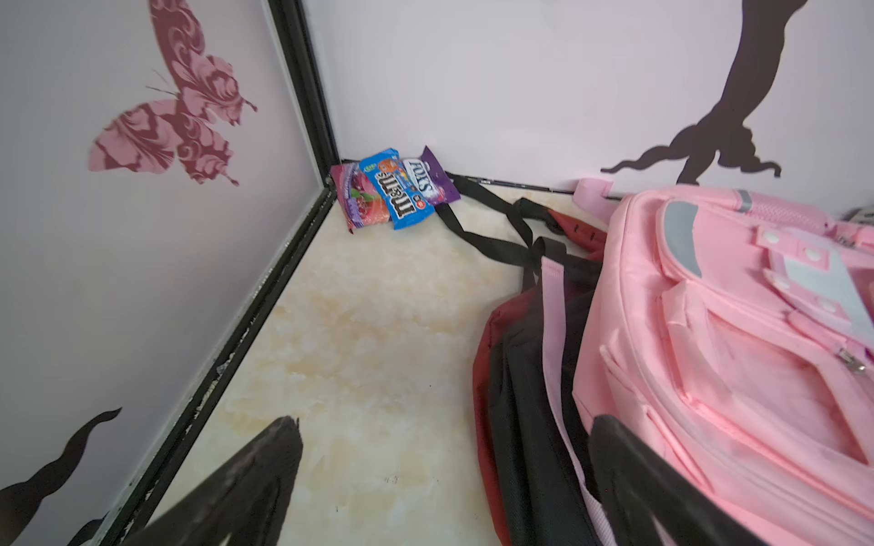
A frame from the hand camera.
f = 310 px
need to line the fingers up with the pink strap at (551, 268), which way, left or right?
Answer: right
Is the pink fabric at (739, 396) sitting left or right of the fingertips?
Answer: right
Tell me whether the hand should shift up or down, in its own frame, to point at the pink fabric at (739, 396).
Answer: down
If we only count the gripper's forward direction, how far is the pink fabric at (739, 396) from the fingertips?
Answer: 50 mm
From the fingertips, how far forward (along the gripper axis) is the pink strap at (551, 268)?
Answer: 212 mm
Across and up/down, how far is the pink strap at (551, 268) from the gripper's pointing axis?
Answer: 114 mm right / 55 mm down
